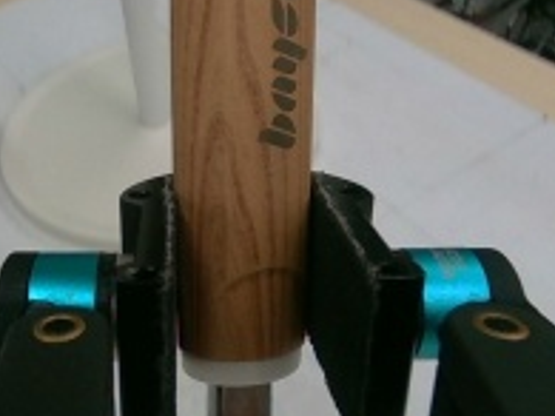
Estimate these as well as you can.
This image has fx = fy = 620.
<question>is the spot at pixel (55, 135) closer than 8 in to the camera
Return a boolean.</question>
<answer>false</answer>
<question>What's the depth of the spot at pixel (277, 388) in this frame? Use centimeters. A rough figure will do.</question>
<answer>28 cm</answer>
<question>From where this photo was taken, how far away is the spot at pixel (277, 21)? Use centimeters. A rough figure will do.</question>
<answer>9 cm</answer>
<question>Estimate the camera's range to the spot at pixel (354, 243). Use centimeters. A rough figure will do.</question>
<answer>8 cm</answer>
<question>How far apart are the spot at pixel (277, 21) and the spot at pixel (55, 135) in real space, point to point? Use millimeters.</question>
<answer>336 mm</answer>
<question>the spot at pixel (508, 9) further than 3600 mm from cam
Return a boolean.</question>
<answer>false</answer>
